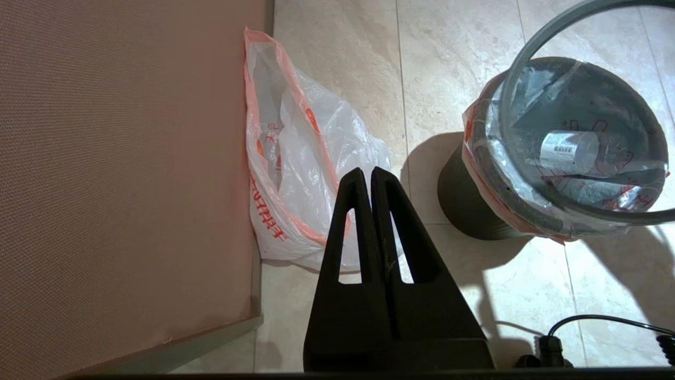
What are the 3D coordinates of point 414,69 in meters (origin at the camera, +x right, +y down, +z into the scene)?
(0.185, -0.290, 0.843)

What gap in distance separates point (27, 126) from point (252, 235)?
419 mm

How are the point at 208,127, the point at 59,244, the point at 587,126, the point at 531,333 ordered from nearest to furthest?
the point at 59,244 → the point at 208,127 → the point at 587,126 → the point at 531,333

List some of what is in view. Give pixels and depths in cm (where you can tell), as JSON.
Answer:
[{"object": "black bin", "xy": [463, 206], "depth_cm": 61.7}, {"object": "new bag", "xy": [299, 158], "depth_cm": 57.8}, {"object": "hoop", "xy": [503, 116]}]

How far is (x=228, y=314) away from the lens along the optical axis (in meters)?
0.448

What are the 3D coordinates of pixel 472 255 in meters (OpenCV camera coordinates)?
(0.269, 0.132, 0.694)

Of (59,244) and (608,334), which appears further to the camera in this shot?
(608,334)

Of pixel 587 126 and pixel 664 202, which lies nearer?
pixel 587 126

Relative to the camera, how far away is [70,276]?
0.624ft

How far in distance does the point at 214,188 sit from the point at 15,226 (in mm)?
241

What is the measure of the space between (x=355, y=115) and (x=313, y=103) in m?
0.102

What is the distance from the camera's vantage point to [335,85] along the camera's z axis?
0.818 metres

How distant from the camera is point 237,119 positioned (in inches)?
19.20

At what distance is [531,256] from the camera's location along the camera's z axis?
695 mm

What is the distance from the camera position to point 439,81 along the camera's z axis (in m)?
0.835

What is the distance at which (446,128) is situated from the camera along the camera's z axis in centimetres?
79.1

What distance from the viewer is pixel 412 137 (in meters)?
0.781

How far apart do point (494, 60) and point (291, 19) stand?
0.517 meters
